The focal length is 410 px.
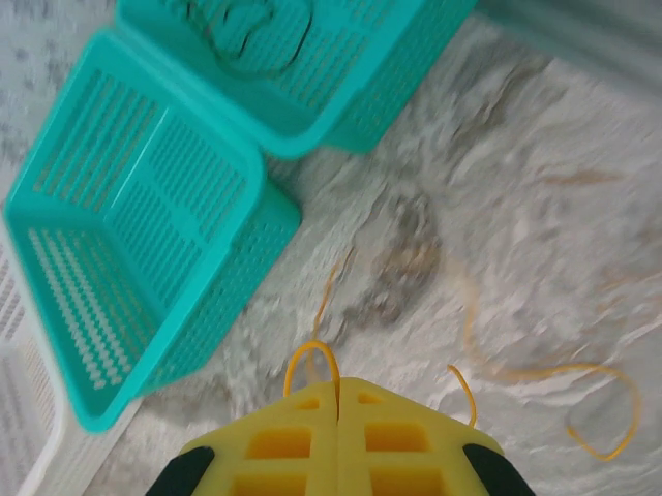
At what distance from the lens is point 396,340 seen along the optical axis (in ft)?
0.998

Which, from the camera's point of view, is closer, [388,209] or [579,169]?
[579,169]

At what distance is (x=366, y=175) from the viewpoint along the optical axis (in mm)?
345

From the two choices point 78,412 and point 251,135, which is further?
point 78,412

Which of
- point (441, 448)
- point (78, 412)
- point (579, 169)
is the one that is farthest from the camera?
point (78, 412)

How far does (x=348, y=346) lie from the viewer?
0.324 meters

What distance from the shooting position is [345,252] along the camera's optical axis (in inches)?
13.44

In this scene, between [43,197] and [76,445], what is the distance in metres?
0.299

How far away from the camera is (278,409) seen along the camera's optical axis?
0.077 meters

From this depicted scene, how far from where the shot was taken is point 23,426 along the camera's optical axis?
20.54 inches

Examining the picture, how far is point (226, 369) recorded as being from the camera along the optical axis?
1.270 ft

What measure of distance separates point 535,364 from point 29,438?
60.1cm

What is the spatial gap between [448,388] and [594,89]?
0.223 m

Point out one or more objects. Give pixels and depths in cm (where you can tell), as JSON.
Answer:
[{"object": "yellow cable", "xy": [314, 343]}, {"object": "teal basket", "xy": [155, 258], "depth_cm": 47.1}]

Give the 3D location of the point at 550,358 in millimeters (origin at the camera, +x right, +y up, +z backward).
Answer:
(136, -68, -250)

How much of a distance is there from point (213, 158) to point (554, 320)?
366 millimetres

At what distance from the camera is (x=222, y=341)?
39.6 cm

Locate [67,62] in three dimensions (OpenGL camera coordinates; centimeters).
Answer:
(-30.6, 21.5, -46.2)
